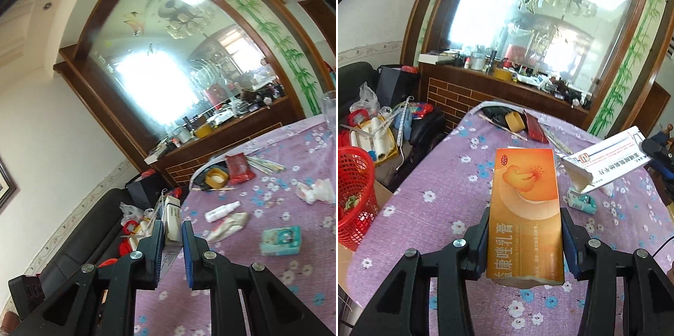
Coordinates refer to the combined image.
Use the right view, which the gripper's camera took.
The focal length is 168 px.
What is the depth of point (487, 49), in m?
0.904
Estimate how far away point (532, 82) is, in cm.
89.5
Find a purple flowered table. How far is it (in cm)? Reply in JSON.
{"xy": [437, 188], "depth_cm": 28.4}
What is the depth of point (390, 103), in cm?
75.5
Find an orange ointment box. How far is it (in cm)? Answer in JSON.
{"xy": [525, 208], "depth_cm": 10.2}
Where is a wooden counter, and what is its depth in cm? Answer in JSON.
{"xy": [503, 93], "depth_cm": 87.4}
